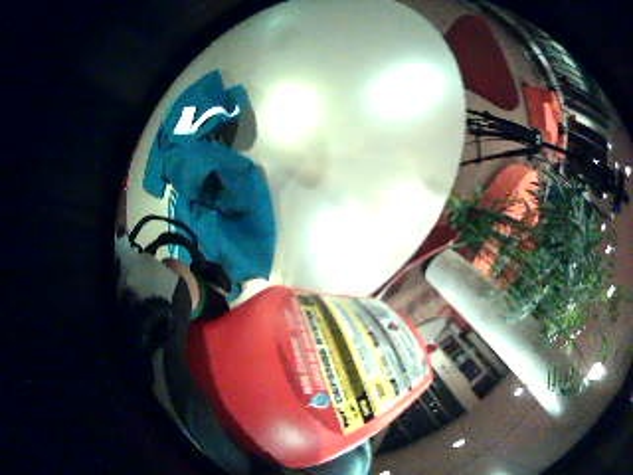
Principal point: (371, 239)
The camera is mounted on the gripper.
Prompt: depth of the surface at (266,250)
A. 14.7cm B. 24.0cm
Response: B

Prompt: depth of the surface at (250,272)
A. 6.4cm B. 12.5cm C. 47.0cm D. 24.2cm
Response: D

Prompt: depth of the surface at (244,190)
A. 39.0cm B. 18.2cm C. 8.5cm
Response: B

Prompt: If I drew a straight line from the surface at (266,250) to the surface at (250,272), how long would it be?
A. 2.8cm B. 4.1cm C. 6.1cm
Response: C

